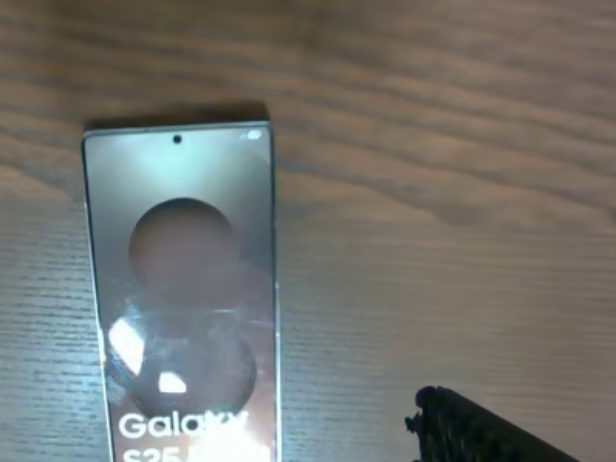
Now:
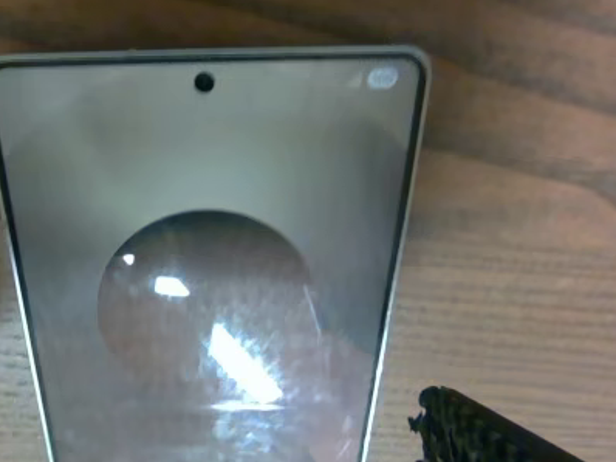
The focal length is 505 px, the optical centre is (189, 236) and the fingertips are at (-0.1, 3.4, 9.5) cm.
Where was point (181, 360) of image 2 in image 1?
[170, 283]
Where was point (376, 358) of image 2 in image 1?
[274, 279]
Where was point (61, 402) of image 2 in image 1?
[108, 312]
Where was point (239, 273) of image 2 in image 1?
[198, 229]
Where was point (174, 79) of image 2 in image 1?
[164, 138]
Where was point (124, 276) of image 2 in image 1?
[140, 236]
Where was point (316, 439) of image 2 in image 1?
[249, 333]
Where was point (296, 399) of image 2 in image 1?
[234, 305]
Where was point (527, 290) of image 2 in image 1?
[356, 245]
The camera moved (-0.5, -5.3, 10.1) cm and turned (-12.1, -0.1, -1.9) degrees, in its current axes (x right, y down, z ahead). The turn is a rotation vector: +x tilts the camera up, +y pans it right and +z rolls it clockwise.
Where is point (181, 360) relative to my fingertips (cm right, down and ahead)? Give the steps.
In image 1: (170, 283)
Lens distortion: small
With the camera's turn undone = (170, 283) rotated by (12.1, 0.1, 1.9) degrees = (171, 175)
Disparity in y = 175 - 360 = -185 px
Pixels from centre = 175 - 236 = -61 px
Depth = (focal length · move down - pixels from centre · move ahead) / disparity = (505 · (-5.3) - (-61) · 10.1) / (-185) = (-2676.5 - (-616.1)) / (-185) = -2060.4 / (-185) = 11.1 cm
Right of the camera = (x - centre x) · depth / focal length = (181 - 189) · 11.1 / 505 = -0.2 cm
Down from the camera = (y - centre y) · depth / focal length = (360 - 236) · 11.1 / 505 = 2.7 cm
From the fingertips = (right, down, depth) - fingertips = (-0.2, 2.7, 11.1) - (-0.1, 3.4, 9.5) = (-0.1, -0.7, 1.6) cm
Between the fingers? no
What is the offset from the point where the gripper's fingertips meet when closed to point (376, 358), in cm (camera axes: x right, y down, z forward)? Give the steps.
In image 1: (274, 279)
Lens distortion: small
With the camera's turn undone = (274, 279) rotated by (12.1, 0.1, 1.9) degrees = (276, 175)
Disparity in y = 175 - 358 = -183 px
Pixels from centre = 175 - 236 = -61 px
Depth = (focal length · move down - pixels from centre · move ahead) / disparity = (505 · (-5.3) - (-61) · 10.1) / (-183) = (-2676.5 - (-616.1)) / (-183) = -2060.4 / (-183) = 11.3 cm
Right of the camera = (x - centre x) · depth / focal length = (376 - 189) · 11.3 / 505 = 4.2 cm
Down from the camera = (y - centre y) · depth / focal length = (358 - 236) · 11.3 / 505 = 2.7 cm
From the fingertips = (right, down, depth) - fingertips = (4.2, 2.7, 11.3) - (-0.1, 3.4, 9.5) = (4.3, -0.7, 1.8) cm
Between the fingers? no
